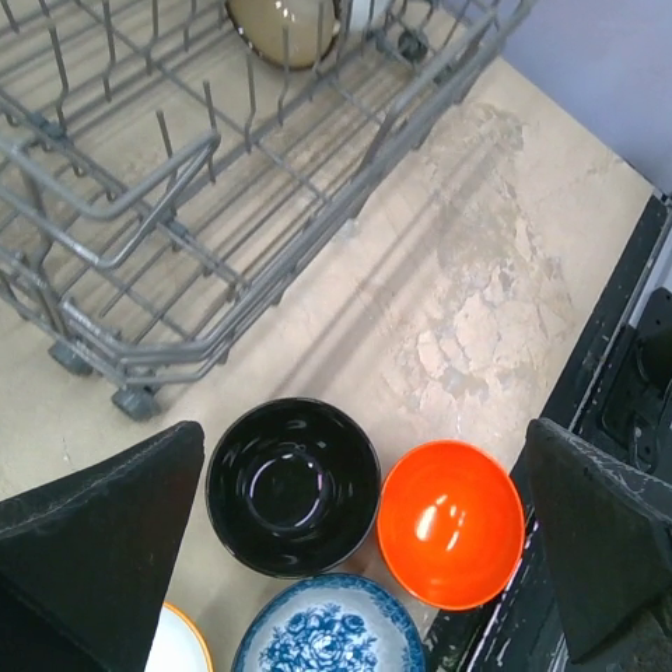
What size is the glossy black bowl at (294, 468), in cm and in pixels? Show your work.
Physical span ≈ 11.1 cm
Edge pixels: (230, 550), (356, 425)
Span in the image = √((356 − 230)² + (550 − 425)²) = 177 px
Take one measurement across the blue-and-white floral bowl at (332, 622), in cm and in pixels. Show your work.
Physical span ≈ 9.8 cm
Edge pixels: (254, 623), (412, 623)
Span in the image = 412 − 254 = 158 px
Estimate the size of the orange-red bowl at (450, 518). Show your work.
Physical span ≈ 11.1 cm
Edge pixels: (437, 606), (464, 445)
Span in the image = √((464 − 437)² + (606 − 445)²) = 163 px
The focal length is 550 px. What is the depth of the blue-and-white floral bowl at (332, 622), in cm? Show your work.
Distance from the camera = focal length × physical span ÷ span in the image = 550 × 9.8 ÷ 158 = 34.1 cm
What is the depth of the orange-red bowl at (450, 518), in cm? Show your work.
Distance from the camera = focal length × physical span ÷ span in the image = 550 × 11.1 ÷ 163 = 37.5 cm
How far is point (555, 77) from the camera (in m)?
0.694
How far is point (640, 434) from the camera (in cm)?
51.6
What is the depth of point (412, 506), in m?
0.399
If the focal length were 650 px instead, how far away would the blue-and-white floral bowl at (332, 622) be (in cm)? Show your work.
Distance from the camera = focal length × physical span ÷ span in the image = 650 × 9.8 ÷ 158 = 40.3 cm
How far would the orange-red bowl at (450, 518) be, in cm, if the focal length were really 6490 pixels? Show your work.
Distance from the camera = focal length × physical span ÷ span in the image = 6490 × 11.1 ÷ 163 = 442.0 cm
